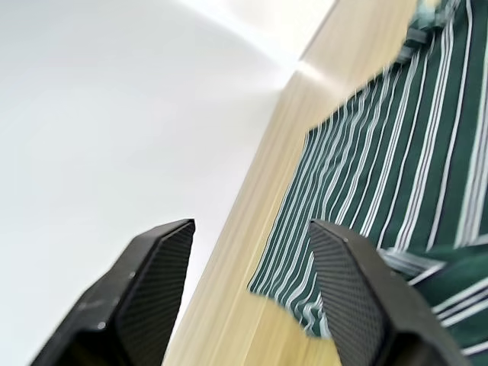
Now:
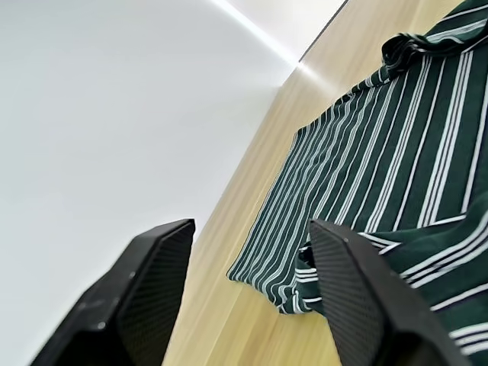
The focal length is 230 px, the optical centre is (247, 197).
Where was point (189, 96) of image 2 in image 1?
[192, 108]
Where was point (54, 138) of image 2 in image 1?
[65, 163]
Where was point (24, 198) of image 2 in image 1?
[41, 225]
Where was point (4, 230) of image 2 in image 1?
[24, 258]
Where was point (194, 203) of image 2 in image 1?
[205, 210]
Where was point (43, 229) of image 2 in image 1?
[62, 254]
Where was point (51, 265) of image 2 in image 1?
[72, 289]
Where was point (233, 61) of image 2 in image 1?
[233, 69]
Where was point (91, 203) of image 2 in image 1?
[106, 223]
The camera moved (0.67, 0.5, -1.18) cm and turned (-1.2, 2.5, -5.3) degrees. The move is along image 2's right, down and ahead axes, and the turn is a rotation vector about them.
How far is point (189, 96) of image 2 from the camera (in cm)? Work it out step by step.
In image 1: (192, 108)
Lens distortion: small
Corrected for the turn = (192, 108) rotated by (1.2, -2.5, 5.3) degrees = (190, 96)
Disparity in x = 190 − 189 = 1 px, too small to triangulate
Depth ≈ 74.6 cm
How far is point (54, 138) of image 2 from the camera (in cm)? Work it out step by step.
In image 1: (65, 163)
Lens distortion: small
Corrected for the turn = (65, 163) rotated by (1.2, -2.5, 5.3) degrees = (52, 139)
Disparity in x = 52 − 54 = -2 px, too small to triangulate
Depth ≈ 59.5 cm
